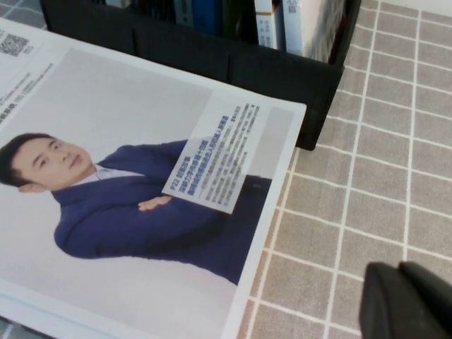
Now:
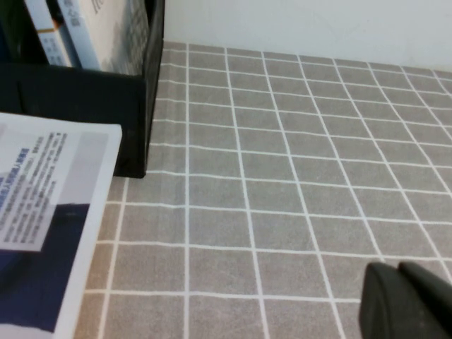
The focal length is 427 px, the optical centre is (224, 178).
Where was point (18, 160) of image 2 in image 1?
[219, 126]
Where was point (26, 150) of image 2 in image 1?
[226, 118]
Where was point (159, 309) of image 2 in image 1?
[310, 278]
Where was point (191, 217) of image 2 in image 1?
[350, 200]
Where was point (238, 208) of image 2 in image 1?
[398, 200]
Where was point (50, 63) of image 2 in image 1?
[259, 42]
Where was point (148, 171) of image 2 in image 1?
[318, 145]
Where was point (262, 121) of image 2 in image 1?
[443, 106]
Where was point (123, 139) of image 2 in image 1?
[305, 116]
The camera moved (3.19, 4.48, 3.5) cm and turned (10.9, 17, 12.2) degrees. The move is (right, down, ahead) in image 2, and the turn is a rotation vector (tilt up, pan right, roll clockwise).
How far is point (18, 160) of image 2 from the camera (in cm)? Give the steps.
Match in image 1: (219, 126)
Lens distortion: small
Corrected for the turn = (219, 126) rotated by (-10.9, -17, -12.2) degrees = (86, 223)
Disparity in x = 86 - 18 = 68 px
Pixels from centre = 86 - 224 = -138 px
Depth = (focal length · move right - pixels from centre · move ahead) / disparity = (427 · 3.19 - (-138) · 3.5) / 68 = (1362.13 - (-483)) / 68 = 1845.13 / 68 = 27.1 cm
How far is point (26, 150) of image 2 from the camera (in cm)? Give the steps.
Match in image 1: (226, 118)
Lens distortion: small
Corrected for the turn = (226, 118) rotated by (-10.9, -17, -12.2) degrees = (92, 214)
Disparity in x = 92 - 26 = 66 px
Pixels from centre = 92 - 224 = -132 px
Depth = (focal length · move right - pixels from centre · move ahead) / disparity = (427 · 3.19 - (-132) · 3.5) / 66 = (1362.13 - (-462)) / 66 = 1824.13 / 66 = 27.6 cm
